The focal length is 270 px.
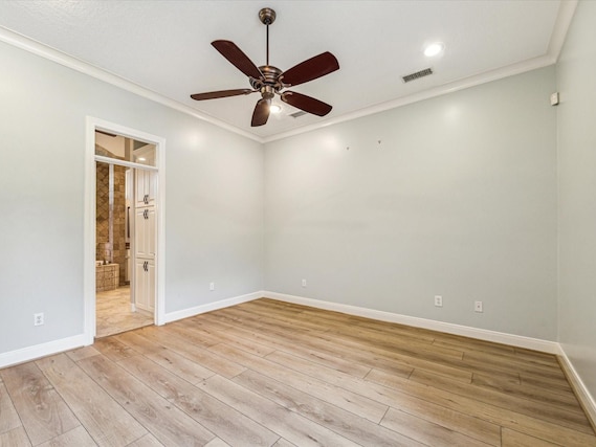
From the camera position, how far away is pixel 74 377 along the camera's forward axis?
7.41 feet

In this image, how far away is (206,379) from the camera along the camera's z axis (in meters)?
2.26

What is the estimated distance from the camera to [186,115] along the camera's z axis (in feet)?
12.9

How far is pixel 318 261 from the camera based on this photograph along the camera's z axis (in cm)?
451

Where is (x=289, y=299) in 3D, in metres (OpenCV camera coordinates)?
(-0.15, 1.36, 4.83)

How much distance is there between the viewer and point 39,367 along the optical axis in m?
2.40

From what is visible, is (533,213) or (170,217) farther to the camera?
(170,217)

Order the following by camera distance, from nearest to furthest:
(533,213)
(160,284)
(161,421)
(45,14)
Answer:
(161,421) → (45,14) → (533,213) → (160,284)

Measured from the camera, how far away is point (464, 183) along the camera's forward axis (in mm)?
3292

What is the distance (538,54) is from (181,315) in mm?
5193

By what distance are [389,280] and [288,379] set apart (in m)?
2.09

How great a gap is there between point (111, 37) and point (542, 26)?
391cm

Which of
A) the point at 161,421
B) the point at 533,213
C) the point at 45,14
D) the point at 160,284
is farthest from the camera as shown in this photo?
the point at 160,284

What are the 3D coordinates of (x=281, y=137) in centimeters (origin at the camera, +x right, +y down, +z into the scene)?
(-31, -158, 500)

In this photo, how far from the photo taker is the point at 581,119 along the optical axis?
6.84ft

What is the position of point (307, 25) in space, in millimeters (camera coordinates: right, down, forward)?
(81, -1746, 2401)

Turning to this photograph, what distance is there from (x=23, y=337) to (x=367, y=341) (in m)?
3.43

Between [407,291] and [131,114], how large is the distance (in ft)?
13.7

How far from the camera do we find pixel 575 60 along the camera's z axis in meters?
2.20

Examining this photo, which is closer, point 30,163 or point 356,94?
point 30,163

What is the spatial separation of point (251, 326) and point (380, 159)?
2905 millimetres

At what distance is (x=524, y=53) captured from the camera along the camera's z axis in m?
2.82

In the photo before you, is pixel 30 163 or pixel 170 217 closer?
pixel 30 163
